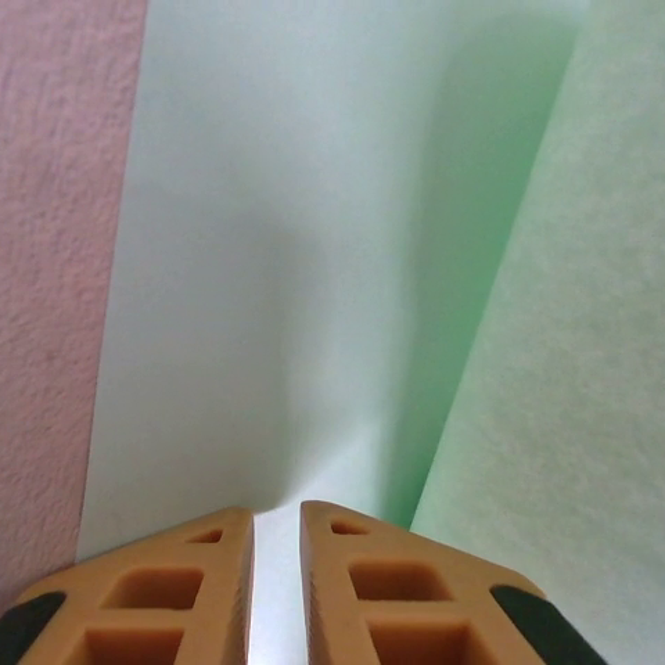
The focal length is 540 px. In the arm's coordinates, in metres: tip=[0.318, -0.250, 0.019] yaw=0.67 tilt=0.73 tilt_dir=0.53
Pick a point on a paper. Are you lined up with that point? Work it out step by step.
Paper: at (287, 279)
Going straight down, the gripper lands at: (260, 515)
Gap right in the image ≈ 0.004 m
Gap up in the image ≈ 0.045 m
Image right, in the arm's axes = (cos(yaw), sin(yaw)) = (cos(0.67), sin(0.67)) = (0.784, 0.621)
Image up, in the arm's axes = (-sin(yaw), cos(yaw)) = (-0.621, 0.784)
Move = gap right × image right + gap up × image up = 0.004 × (0.784, 0.621) + 0.045 × (-0.621, 0.784) = (-0.025, 0.038) m
New position = tip + move = (0.318, -0.250) + (-0.025, 0.038) = (0.293, -0.212) m
Length of the move = √((-0.025)² + 0.038²) = 0.045 m
Lined up (within 0.02 m)? 0.045 ≥ 0.02, so no
